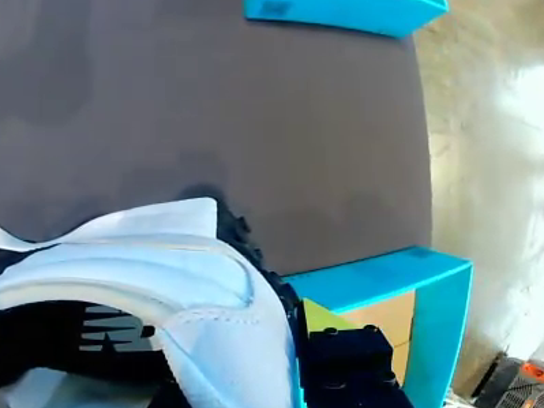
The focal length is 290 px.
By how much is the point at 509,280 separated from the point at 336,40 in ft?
8.622

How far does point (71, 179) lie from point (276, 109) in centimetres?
32.3

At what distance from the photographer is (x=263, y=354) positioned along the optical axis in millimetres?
74

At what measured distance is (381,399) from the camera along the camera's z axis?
61 millimetres

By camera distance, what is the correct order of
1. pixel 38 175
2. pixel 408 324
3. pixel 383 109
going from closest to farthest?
pixel 38 175
pixel 383 109
pixel 408 324

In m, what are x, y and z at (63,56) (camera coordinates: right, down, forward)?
(-0.329, -0.225, 0.316)

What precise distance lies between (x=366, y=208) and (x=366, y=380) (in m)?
0.415

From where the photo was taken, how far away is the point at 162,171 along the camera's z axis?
37.9 cm

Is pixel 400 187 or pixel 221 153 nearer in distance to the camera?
pixel 221 153

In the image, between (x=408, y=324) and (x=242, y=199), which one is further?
(x=408, y=324)

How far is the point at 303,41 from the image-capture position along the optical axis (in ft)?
1.335

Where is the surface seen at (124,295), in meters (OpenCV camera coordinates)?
(-0.044, 0.028, 0.075)

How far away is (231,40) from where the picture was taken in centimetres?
38.0

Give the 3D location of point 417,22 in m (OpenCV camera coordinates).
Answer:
(0.247, -0.309, 0.372)

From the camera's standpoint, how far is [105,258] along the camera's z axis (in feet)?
0.268

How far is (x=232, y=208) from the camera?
408 millimetres

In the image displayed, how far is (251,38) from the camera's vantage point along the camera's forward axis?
15.25 inches

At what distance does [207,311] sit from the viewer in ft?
0.241

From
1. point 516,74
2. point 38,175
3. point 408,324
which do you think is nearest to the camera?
point 38,175

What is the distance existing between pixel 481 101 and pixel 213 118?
2045mm

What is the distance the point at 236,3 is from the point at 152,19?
136 mm

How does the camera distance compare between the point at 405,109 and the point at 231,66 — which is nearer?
the point at 231,66

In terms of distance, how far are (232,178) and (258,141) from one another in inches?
2.56
